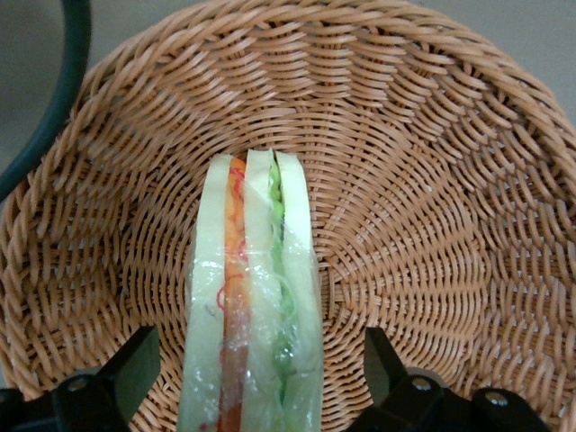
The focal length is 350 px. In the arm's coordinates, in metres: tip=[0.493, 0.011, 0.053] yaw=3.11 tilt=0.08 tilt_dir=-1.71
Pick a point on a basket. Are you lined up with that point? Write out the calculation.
Basket: pixel (436, 152)
Spot straight below the gripper: (264, 332)
Error right in the image ≈ 0.096 m
Error up in the image ≈ 0.086 m
Image right, in the arm's axes = (cos(yaw), sin(yaw)) = (cos(3.11), sin(3.11)) = (-1.000, 0.032)
Image up, in the arm's axes = (-sin(yaw), cos(yaw)) = (-0.032, -1.000)
Move = error right × image right + error up × image up = 0.096 × (-1.000, 0.032) + 0.086 × (-0.032, -1.000) = (-0.099, -0.083) m
Target = tip + move = (0.493, 0.011) + (-0.099, -0.083) = (0.394, -0.072) m
Distance to move = √((-0.099)² + (-0.083)²) = 0.129 m
Lined up (within 0.02 m)? 0.129 ≥ 0.02, so no
